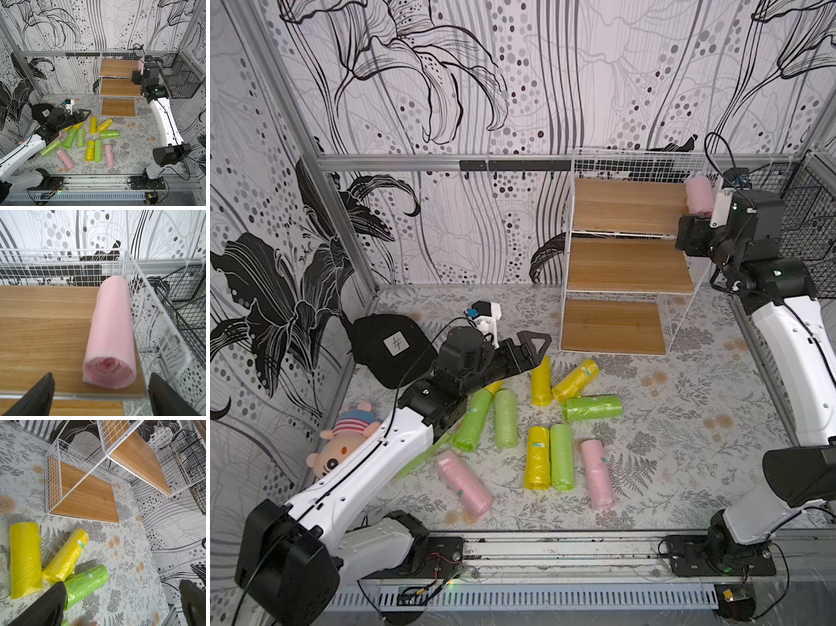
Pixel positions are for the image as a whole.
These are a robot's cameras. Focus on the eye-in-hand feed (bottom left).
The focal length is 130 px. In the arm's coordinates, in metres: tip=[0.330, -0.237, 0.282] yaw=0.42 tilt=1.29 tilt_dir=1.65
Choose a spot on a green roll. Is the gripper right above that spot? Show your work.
Green roll: at (87, 581)
Where the gripper would land: (10, 605)
Offset right in the image ~ 0.128 m
Offset up in the image ~ 0.050 m
Image right, in the arm's axes = (cos(yaw), sin(yaw)) = (cos(0.42), sin(0.42)) = (0.913, 0.408)
Image up, in the arm's axes = (-sin(yaw), cos(yaw)) = (-0.408, 0.913)
Move = offset right * image right + offset up * image up = 0.128 * (0.913, 0.408) + 0.050 * (-0.408, 0.913) = (0.096, 0.098) m
New position = tip + move = (0.330, -0.237) + (0.096, 0.098) = (0.426, -0.139) m
Distance to move = sqrt(0.096**2 + 0.098**2) = 0.137 m
Lined up (within 0.02 m)? 0.137 >= 0.02, so no
